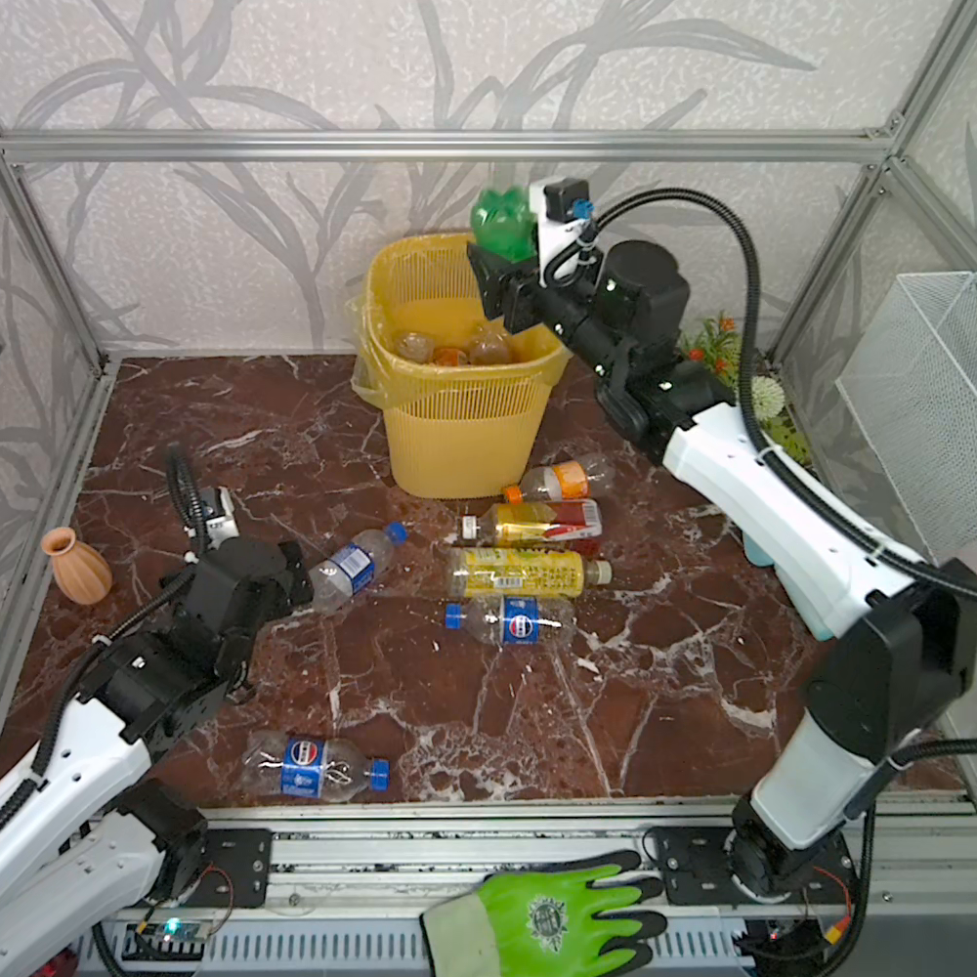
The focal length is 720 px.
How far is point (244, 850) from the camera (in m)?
0.76
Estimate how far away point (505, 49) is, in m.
0.89
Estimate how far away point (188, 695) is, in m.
0.53
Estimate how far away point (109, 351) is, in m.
1.25
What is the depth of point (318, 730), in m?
0.84
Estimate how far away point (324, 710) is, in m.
0.86
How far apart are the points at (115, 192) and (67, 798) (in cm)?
82.5
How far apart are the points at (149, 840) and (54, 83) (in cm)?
87.3
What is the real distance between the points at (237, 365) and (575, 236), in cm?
74.8
